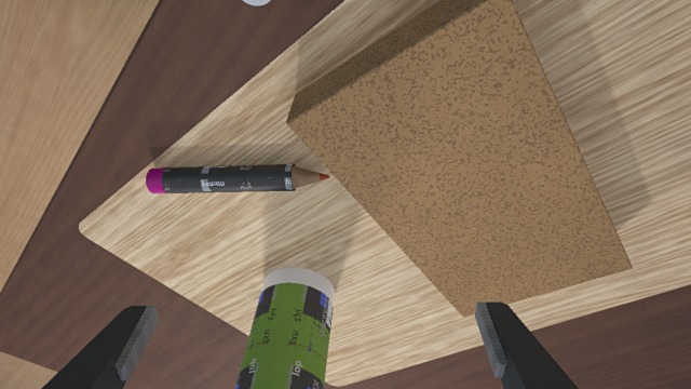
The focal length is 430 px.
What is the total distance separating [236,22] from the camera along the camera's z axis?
0.218 metres

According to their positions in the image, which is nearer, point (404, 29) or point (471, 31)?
point (471, 31)

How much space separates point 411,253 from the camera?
278 mm

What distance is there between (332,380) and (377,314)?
0.467 feet

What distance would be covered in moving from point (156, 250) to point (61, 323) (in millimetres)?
187

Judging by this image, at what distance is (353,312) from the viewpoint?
1.259 ft

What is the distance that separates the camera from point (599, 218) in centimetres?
24.5

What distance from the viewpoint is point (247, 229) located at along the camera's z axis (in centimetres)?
32.1

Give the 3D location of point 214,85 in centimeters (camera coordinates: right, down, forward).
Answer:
(-7.4, -6.1, 24.3)

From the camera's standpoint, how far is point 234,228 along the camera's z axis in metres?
0.321

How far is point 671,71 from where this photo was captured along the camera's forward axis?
21.7 centimetres

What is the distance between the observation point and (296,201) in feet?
0.977

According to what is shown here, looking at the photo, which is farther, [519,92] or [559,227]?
[559,227]

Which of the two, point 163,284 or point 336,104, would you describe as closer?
point 336,104

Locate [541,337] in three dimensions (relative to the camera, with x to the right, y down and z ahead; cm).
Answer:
(17.5, 12.8, 38.7)

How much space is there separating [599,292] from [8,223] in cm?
172.1

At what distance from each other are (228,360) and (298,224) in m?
0.236
